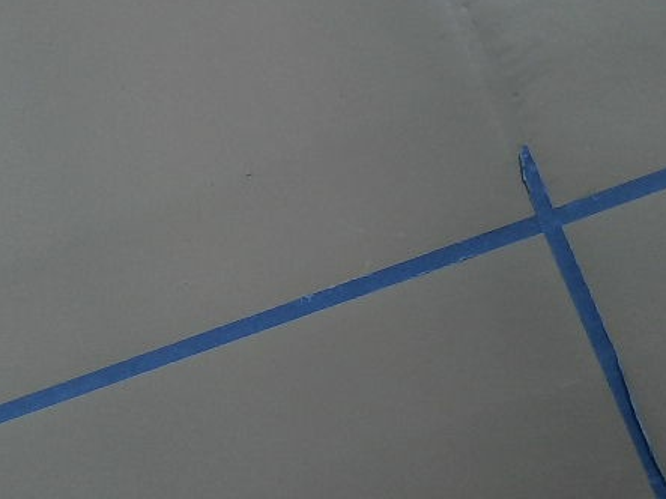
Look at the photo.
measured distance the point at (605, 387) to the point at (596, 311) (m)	0.038
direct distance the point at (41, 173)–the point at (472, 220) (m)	0.251
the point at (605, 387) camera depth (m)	0.368
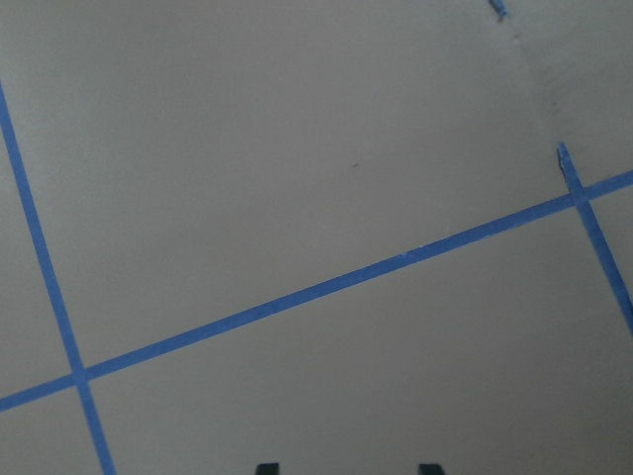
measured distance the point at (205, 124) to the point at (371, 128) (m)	0.132
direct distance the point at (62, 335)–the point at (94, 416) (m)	0.068
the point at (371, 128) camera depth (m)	0.355
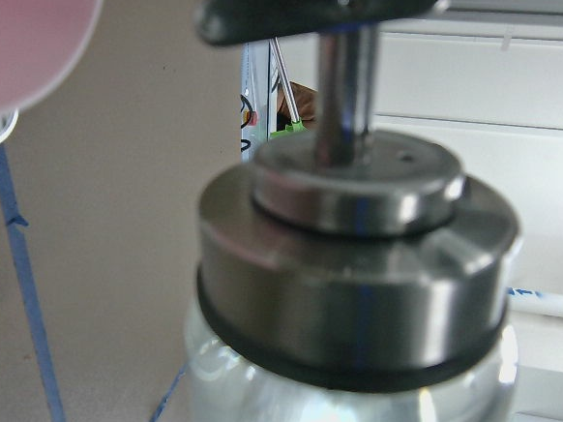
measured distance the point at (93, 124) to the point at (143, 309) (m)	0.175
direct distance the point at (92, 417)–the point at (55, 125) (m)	0.217
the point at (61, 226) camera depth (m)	0.271
